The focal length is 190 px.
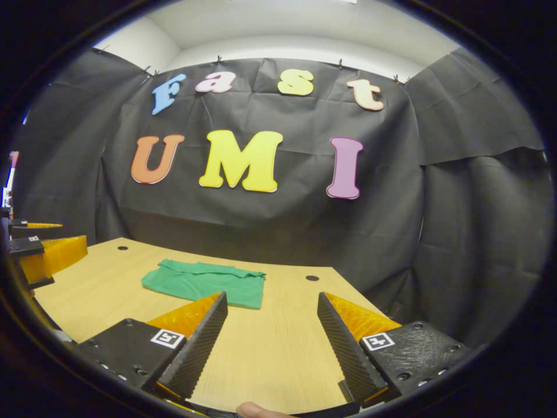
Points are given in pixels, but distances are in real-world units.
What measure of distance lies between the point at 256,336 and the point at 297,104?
1070 millimetres

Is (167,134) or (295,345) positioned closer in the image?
(295,345)

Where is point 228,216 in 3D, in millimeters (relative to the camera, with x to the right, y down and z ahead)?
(-207, 34, 760)

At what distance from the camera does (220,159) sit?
0.778 meters

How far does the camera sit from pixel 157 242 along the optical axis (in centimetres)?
76.1

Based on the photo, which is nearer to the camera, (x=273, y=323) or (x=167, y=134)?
(x=273, y=323)

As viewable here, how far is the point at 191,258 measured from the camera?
2.352 ft

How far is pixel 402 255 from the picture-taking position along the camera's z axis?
688 millimetres

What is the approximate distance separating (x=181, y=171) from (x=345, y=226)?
2.598ft

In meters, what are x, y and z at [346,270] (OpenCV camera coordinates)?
(0.312, 0.316, 0.775)

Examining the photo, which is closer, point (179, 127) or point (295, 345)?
point (295, 345)

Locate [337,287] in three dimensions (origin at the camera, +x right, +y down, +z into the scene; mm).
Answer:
(219, 321, 602)

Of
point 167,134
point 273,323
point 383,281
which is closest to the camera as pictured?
point 273,323

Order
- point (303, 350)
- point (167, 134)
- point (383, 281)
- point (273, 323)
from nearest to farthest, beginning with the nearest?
point (303, 350) → point (273, 323) → point (383, 281) → point (167, 134)

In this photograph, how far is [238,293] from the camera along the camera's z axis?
491 millimetres

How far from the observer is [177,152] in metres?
0.781

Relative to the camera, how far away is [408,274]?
67.0 centimetres

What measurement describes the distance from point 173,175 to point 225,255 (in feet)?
1.595

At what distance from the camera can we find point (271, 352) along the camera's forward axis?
26.5cm

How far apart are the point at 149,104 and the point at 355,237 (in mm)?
1515

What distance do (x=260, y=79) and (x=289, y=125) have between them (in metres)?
0.424

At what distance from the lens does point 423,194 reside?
0.687 meters

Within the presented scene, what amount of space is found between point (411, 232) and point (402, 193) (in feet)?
0.682
